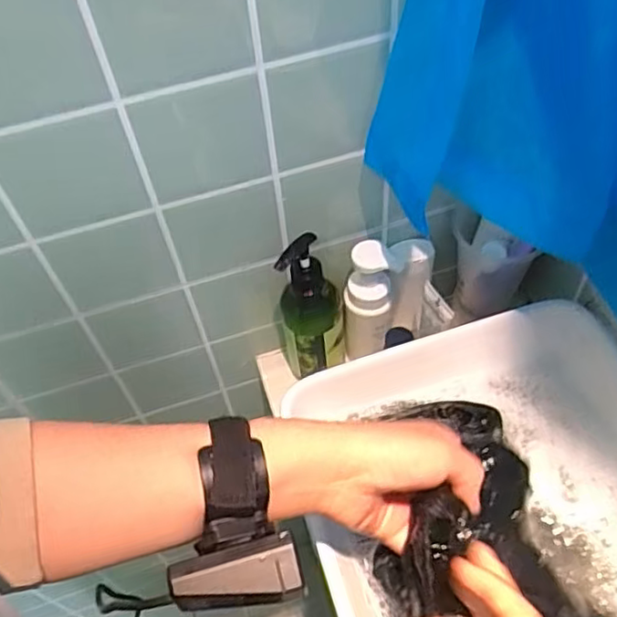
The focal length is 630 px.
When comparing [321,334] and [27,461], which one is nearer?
[27,461]

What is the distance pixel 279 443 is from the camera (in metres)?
0.35

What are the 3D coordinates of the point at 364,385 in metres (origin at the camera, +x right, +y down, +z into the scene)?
(0.049, 0.067, 0.543)

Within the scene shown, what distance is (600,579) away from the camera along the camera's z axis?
47.5cm

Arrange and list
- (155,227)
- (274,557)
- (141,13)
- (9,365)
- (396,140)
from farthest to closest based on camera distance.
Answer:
1. (141,13)
2. (9,365)
3. (155,227)
4. (396,140)
5. (274,557)

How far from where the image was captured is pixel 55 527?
0.981 feet

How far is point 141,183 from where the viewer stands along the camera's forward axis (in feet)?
1.55

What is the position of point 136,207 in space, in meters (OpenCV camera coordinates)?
(-0.134, -0.078, 0.488)

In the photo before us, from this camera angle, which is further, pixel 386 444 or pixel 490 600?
pixel 386 444

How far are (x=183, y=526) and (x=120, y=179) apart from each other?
0.850 ft

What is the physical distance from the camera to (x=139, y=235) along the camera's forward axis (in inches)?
20.25

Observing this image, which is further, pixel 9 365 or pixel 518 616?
pixel 9 365

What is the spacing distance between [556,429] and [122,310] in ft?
1.32

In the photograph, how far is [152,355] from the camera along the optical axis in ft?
2.10

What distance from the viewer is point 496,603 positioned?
317mm

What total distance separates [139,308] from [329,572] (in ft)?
0.94

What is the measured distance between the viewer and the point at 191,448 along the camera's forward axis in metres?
0.34

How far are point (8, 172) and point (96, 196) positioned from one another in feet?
0.20

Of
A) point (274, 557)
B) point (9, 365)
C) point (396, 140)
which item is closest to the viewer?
point (274, 557)

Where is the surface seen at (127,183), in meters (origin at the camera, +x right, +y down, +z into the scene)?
(-0.135, -0.093, 0.467)

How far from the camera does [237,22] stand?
2.325 ft

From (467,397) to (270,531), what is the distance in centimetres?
27.8

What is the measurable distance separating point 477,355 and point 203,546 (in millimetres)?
327
